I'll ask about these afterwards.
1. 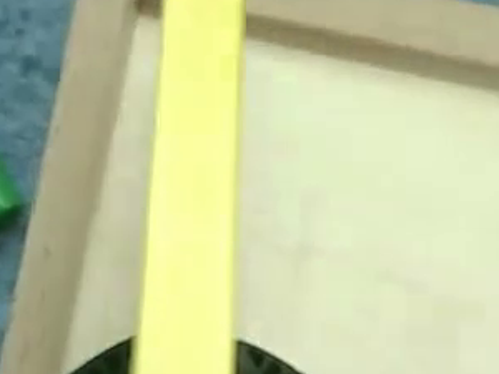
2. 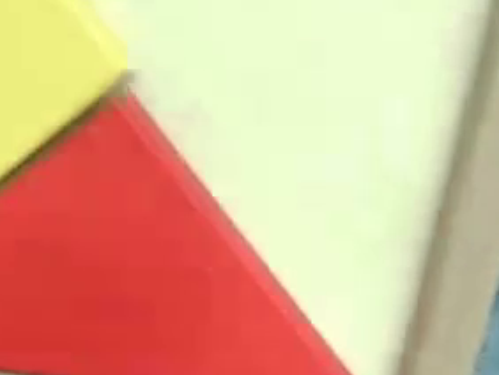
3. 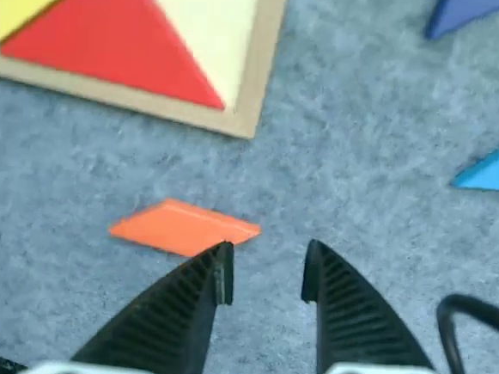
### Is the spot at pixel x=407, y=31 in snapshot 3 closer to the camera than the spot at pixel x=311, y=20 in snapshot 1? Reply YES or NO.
NO

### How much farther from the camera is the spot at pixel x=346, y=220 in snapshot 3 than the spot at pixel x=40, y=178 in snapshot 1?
5.8 cm

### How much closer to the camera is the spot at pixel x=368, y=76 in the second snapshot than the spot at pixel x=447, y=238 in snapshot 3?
7.0 cm

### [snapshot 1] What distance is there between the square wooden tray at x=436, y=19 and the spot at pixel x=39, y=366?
9.3 cm

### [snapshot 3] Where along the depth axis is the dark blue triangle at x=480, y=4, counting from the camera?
14.7 cm

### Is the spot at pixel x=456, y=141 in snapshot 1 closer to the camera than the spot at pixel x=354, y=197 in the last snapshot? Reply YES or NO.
YES

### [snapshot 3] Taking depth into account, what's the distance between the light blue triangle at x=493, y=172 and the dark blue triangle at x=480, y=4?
7.1 cm

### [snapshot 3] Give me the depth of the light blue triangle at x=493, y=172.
17.2 cm

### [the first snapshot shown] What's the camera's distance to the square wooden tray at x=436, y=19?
13.0 cm

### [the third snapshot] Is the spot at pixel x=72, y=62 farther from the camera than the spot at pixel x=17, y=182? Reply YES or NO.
NO

